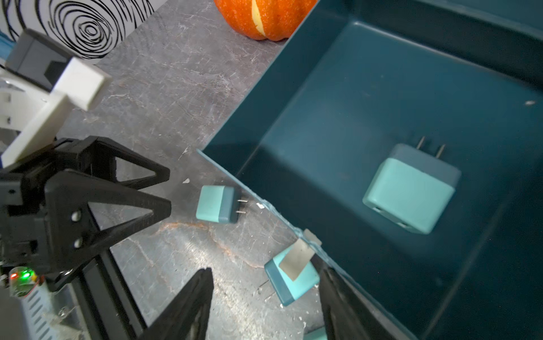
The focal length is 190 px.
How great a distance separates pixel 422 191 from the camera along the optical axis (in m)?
0.12

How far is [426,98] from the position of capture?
0.16 m

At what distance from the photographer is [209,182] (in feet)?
0.89

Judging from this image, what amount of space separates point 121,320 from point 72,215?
18.1 cm

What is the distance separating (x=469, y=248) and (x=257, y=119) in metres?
0.18

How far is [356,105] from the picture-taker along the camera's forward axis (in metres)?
0.17

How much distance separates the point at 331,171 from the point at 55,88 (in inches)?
8.53

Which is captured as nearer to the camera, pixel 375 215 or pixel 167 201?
pixel 375 215

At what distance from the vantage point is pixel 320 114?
0.18 metres

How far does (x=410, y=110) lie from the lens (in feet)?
0.53

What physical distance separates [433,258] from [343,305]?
112mm

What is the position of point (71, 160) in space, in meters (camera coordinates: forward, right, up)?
(0.160, -0.163, 0.007)

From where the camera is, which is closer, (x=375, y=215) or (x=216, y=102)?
(x=375, y=215)

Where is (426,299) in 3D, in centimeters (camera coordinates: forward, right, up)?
(13.0, 11.1, -8.3)

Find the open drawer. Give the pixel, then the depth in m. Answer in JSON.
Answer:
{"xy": [352, 87], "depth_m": 0.178}

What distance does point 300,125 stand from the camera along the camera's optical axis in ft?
0.60

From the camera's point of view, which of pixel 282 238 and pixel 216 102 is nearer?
pixel 282 238

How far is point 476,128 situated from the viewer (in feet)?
0.47
